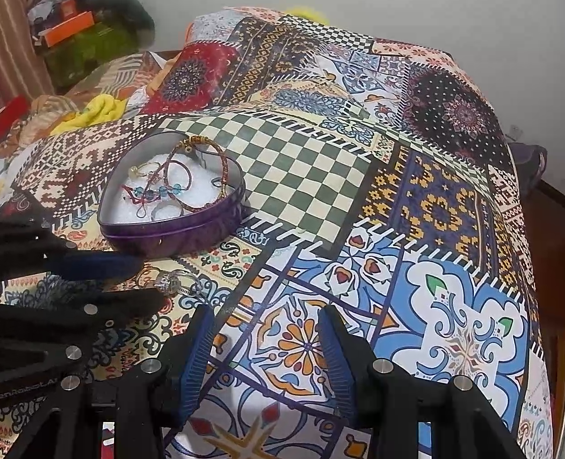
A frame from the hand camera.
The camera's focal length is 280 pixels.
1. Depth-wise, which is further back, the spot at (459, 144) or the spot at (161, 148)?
the spot at (459, 144)
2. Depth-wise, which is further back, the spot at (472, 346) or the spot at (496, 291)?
the spot at (496, 291)
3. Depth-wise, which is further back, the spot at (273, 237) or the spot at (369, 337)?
the spot at (273, 237)
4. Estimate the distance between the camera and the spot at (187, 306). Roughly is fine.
151 millimeters
